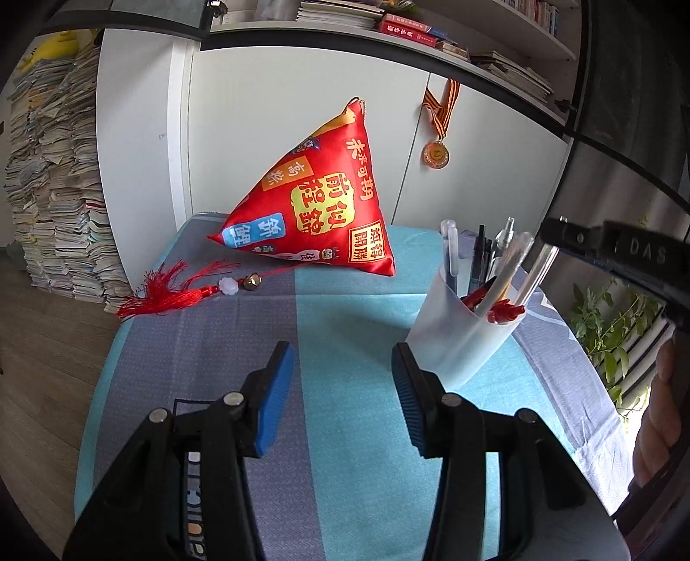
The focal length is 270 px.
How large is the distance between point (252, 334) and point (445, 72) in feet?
2.120

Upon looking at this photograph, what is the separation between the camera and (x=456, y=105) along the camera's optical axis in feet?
1.560

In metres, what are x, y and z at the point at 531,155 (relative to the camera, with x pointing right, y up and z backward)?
(0.529, 0.362, -0.555)

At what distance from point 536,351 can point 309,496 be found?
29.6 centimetres

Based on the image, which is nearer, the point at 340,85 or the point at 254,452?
the point at 254,452

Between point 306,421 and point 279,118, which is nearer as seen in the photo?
point 306,421

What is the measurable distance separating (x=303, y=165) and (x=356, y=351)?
0.590 ft

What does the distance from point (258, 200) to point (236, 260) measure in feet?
0.324

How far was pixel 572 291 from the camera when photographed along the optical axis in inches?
24.33

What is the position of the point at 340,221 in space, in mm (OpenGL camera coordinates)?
(-6, 60, -255)

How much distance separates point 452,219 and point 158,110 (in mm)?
773

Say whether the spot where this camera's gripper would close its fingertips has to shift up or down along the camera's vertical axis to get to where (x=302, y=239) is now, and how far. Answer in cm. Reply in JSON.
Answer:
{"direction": "up", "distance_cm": 7.6}

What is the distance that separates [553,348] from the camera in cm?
26.8

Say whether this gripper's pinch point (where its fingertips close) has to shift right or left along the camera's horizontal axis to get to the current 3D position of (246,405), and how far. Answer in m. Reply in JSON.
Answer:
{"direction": "left", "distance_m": 0.031}

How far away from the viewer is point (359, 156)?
0.250 meters

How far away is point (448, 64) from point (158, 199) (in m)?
0.744

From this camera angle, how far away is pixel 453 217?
2.216 feet

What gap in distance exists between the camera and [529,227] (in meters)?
0.719

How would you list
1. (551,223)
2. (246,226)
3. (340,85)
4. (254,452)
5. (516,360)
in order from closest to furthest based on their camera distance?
(254,452) → (551,223) → (246,226) → (516,360) → (340,85)

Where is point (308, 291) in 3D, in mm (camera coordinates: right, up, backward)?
(-40, -11, -276)

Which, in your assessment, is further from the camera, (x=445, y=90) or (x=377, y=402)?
(x=445, y=90)

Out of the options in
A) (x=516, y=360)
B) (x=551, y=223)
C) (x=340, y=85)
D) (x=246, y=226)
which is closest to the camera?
(x=551, y=223)

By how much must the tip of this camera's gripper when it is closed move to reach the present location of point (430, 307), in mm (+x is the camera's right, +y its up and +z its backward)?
(61, 17, -55)

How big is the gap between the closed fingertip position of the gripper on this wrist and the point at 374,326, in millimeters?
128

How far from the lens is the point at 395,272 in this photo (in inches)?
13.05

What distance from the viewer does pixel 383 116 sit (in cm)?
49.3

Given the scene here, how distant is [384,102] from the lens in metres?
0.470
